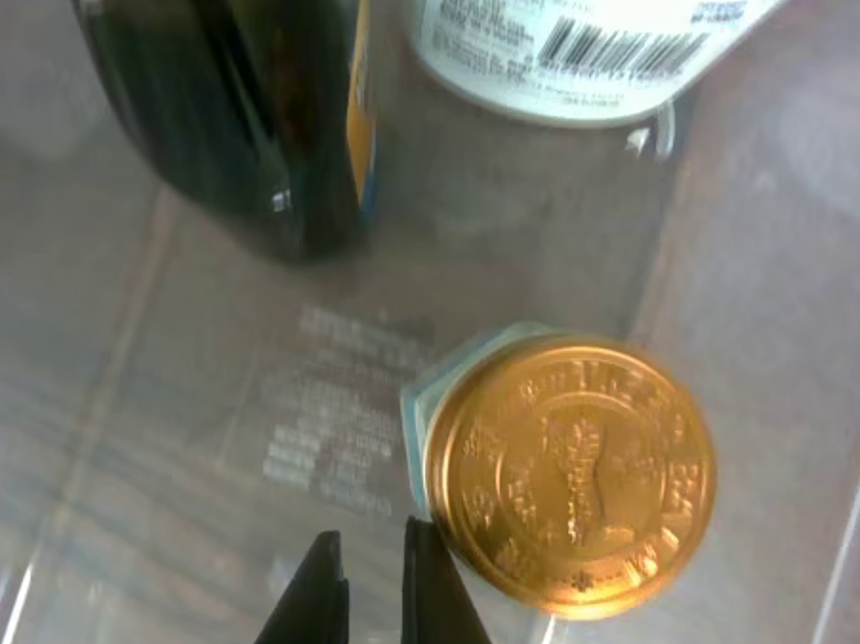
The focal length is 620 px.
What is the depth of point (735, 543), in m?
0.140
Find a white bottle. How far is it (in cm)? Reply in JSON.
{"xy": [565, 61], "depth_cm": 11.4}
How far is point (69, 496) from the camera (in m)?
0.144
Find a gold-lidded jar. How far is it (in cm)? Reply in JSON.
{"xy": [569, 465], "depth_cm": 9.3}
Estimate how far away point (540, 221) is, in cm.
14.6
